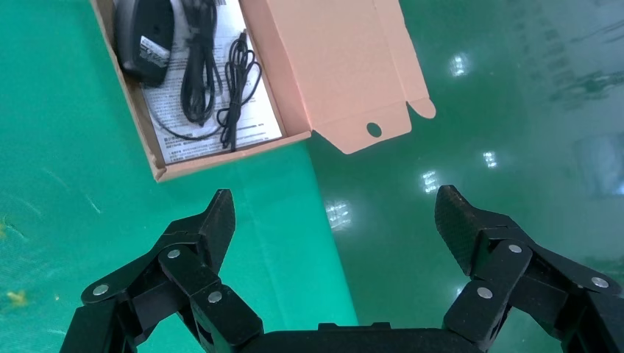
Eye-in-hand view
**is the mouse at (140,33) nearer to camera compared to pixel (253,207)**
Yep.

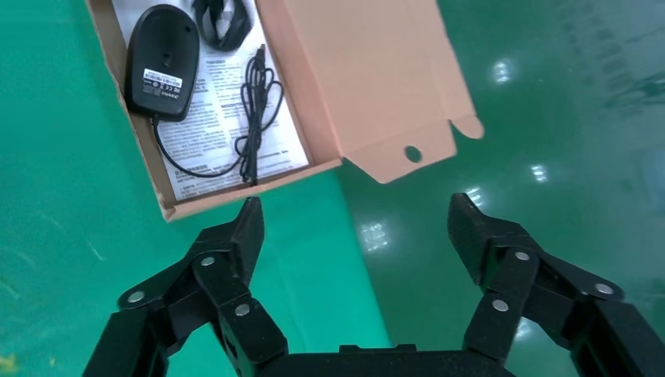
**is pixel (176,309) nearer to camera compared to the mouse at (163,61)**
Yep.

